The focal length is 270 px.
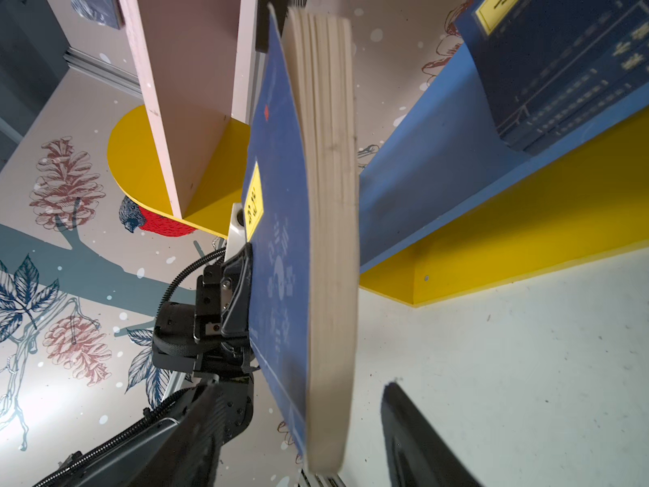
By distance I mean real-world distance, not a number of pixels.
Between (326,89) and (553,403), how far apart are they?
0.323 meters

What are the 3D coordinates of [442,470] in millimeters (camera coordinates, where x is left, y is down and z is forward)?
(-26, 47, 63)

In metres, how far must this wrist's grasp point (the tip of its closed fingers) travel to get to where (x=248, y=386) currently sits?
0.257

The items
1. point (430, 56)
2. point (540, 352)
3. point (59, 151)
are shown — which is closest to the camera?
point (540, 352)

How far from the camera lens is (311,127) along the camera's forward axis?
0.077 metres

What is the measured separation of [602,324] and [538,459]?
123 millimetres

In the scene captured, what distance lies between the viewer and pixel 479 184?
223mm

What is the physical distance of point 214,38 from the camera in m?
0.273

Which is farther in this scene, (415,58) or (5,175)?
(5,175)

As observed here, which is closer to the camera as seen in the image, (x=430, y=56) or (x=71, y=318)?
(x=430, y=56)

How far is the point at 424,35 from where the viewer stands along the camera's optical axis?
1.657ft

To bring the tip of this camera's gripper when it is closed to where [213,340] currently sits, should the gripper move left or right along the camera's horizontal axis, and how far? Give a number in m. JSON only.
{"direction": "left", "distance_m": 0.096}

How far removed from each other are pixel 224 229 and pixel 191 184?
0.244 ft

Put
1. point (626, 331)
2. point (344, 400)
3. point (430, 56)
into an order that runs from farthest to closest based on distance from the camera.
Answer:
point (430, 56), point (626, 331), point (344, 400)

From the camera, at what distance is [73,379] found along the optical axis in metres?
0.578

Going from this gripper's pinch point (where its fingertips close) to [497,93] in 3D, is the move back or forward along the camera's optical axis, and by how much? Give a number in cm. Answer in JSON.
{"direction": "forward", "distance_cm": 8.9}

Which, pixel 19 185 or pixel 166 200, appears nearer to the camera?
pixel 166 200

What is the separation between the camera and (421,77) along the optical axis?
0.575 meters

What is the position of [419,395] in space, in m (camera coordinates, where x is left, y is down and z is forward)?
(-0.135, 0.206, 0.411)

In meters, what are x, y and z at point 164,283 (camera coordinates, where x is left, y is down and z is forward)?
(0.419, 0.099, 0.685)

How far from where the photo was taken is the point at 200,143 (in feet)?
1.129

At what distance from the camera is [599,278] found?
0.855ft

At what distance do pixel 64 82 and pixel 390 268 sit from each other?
98.1 cm

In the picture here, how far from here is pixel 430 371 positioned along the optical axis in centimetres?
40.7

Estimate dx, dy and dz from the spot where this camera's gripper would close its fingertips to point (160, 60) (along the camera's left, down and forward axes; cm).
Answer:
(10.9, -17.1, 8.9)

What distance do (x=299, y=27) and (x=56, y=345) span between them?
83.3 centimetres

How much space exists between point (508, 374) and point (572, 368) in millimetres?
61
